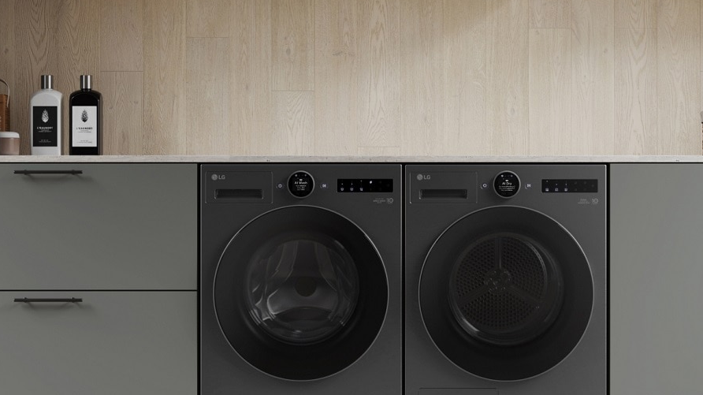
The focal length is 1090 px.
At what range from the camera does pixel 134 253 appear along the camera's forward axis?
308 centimetres

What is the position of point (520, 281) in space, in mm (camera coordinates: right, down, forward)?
(473, 235, 3019)

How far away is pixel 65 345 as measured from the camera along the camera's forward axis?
309cm

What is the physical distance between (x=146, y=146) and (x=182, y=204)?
0.57 meters

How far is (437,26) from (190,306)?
1222mm

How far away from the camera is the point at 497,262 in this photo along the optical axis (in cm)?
302

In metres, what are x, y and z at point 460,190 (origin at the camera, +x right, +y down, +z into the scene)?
(0.31, -0.02, 3.04)

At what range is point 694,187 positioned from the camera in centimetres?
302

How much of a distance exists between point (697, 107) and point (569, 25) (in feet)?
1.62

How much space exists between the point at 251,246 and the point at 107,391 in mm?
575

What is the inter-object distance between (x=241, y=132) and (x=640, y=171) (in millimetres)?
1296

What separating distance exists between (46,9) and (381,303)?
4.96 ft

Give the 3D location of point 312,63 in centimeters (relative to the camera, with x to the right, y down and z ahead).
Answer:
(-12, -44, 356)

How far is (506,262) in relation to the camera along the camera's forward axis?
9.91ft

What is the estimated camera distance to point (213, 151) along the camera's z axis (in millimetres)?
3560

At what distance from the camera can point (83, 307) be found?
10.1 feet

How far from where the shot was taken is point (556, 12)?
3.52 meters

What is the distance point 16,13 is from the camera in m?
3.59
